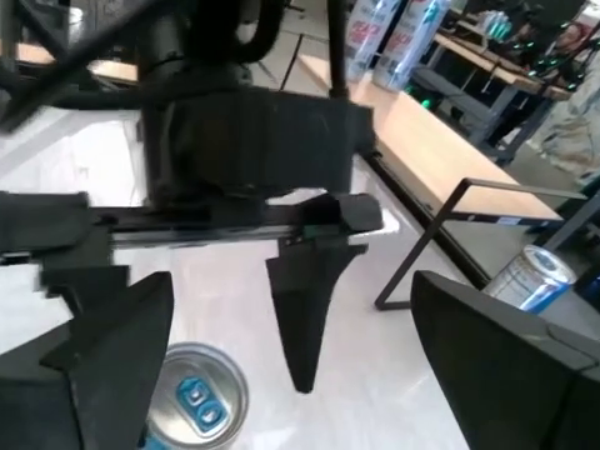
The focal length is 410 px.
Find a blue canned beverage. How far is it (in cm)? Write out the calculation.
Pixel: (401, 63)
Endpoints: (394, 32), (426, 49)
Span in the image = sqrt((426 - 394)**2 + (49 - 32)**2) = 36 px
Real span ~ 5.7 cm
Distance = focal length * real span / span in the image = 410 * 5.7 / 36 = 64.9 cm
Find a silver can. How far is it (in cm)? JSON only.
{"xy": [199, 404], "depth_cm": 16.5}
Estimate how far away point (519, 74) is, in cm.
306.3
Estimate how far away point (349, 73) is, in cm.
61.4
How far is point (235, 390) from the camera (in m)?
0.18
